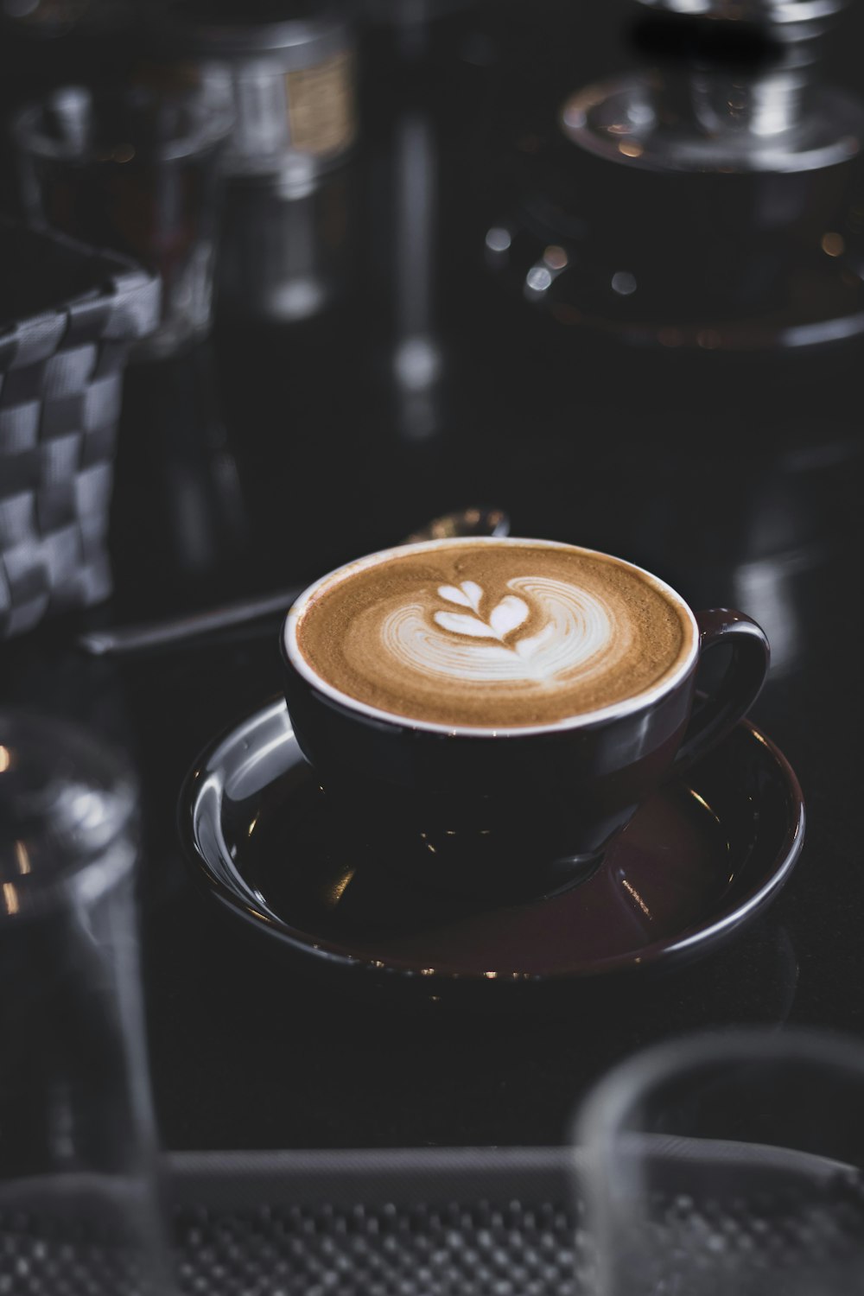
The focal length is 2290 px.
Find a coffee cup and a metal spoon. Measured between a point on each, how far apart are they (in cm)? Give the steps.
Coffee cup: at (503, 705), depth: about 50.8 cm
Metal spoon: at (271, 601), depth: about 68.7 cm
Offset in the image plane: about 6.9 cm
Depth offset = 68.7 - 50.8 = 17.9 cm
Distance = sqrt(offset in the image plane^2 + depth offset^2) = sqrt(6.9^2 + 17.9^2) = 19.2 cm
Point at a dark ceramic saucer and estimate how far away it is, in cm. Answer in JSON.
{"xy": [475, 945], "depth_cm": 51.5}
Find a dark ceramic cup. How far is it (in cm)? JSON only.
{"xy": [511, 772], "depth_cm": 49.9}
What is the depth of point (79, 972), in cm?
45.4
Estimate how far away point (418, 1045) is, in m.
0.51
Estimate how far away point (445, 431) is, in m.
0.81
